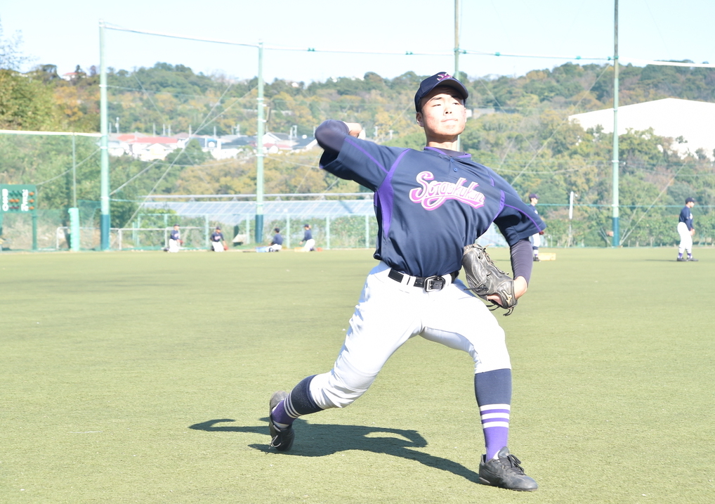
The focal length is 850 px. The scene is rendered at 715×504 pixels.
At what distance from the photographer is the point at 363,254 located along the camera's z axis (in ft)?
111

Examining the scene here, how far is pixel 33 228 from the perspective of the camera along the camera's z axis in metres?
35.5

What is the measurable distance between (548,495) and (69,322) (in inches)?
320

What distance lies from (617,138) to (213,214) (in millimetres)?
23013

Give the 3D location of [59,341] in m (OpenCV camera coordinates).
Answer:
(-3.13, 0.94, 8.93)

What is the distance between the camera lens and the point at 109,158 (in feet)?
131

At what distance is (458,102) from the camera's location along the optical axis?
4219mm

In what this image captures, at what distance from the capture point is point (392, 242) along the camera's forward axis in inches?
161

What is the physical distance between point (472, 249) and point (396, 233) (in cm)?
39

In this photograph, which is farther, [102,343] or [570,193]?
[570,193]

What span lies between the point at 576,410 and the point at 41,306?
9.29m

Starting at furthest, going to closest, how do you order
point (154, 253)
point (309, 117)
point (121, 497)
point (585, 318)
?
point (309, 117)
point (154, 253)
point (585, 318)
point (121, 497)

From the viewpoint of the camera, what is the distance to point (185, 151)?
149 feet

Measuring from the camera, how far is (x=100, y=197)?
3891 centimetres

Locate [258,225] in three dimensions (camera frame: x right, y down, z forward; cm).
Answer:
(-491, -128, 4197)

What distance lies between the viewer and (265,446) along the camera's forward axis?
15.6ft

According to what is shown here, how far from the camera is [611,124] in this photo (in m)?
79.7

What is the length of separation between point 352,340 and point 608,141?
201ft

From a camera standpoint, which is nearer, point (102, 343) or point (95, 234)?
point (102, 343)

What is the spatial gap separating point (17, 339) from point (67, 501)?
588cm

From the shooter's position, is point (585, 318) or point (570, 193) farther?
point (570, 193)

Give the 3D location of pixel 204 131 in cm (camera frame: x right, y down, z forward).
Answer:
(-845, -664, 4700)

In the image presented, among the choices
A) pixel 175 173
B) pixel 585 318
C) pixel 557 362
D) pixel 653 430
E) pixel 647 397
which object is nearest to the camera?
pixel 653 430
